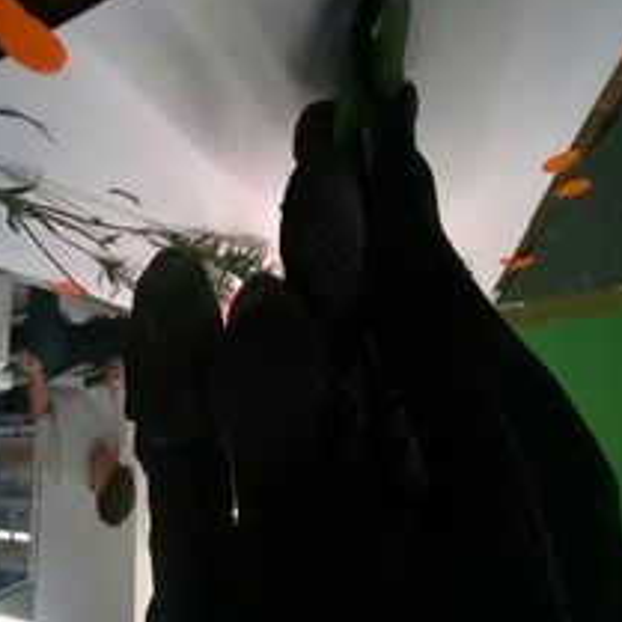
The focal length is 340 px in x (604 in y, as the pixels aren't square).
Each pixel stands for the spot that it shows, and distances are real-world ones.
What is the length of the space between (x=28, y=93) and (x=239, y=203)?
8.0 cm

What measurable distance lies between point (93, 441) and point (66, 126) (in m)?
2.126

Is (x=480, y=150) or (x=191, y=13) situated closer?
(x=191, y=13)

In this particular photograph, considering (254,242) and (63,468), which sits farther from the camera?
(63,468)

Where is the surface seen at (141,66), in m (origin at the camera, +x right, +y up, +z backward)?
(-0.049, 0.040, -0.098)

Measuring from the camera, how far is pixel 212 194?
0.156m

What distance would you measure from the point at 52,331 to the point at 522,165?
7.544 ft

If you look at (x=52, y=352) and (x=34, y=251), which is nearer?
(x=34, y=251)

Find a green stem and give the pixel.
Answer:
(391, 46)

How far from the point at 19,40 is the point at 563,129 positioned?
7.12 inches

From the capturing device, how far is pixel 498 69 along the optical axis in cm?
10.6

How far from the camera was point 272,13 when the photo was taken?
8.7cm

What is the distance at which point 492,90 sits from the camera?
0.112 meters

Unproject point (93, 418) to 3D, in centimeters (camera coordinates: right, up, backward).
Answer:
(-121.1, -33.6, -186.5)

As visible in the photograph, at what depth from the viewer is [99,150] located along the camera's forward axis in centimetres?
12.5

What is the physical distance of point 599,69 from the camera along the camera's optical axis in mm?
108

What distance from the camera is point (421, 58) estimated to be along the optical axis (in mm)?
100

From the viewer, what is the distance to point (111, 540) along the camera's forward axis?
2.706 metres
